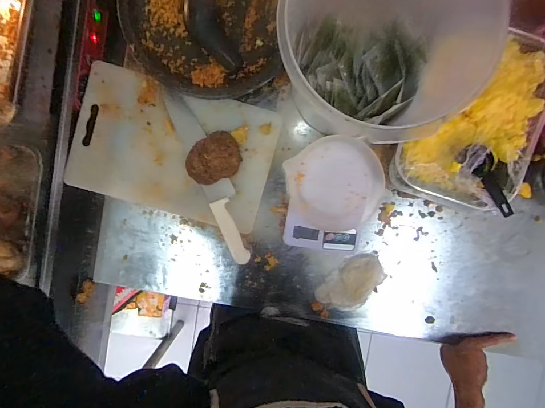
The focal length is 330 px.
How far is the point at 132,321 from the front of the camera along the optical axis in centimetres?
136.3

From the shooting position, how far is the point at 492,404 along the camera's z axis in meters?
1.779

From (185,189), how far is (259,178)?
140mm

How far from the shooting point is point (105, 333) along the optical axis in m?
0.754

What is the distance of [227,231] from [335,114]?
311mm

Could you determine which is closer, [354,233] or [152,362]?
[354,233]

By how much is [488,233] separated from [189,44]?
2.127 feet

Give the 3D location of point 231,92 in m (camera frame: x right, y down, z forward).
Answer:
(-0.069, -0.188, 0.548)

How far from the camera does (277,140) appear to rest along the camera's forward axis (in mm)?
598

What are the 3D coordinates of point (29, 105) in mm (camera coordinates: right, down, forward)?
(-426, -173, 574)

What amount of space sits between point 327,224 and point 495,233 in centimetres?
32.8

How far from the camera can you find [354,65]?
0.528m

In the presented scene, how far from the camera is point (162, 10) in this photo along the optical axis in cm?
54.7

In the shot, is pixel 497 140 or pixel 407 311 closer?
pixel 497 140

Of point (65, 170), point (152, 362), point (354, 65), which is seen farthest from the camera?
point (152, 362)

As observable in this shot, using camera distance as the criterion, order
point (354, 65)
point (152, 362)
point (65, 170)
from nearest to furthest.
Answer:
point (354, 65) → point (65, 170) → point (152, 362)

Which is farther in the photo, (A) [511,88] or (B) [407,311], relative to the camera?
(B) [407,311]

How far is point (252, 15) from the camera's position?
1.830 feet

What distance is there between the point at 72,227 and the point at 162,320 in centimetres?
82.4

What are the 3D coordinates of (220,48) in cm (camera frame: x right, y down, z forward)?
(-8.7, -26.1, 54.8)

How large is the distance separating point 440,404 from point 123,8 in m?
0.895

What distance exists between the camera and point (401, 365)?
26.57 inches

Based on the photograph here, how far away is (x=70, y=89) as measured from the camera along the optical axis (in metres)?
0.577
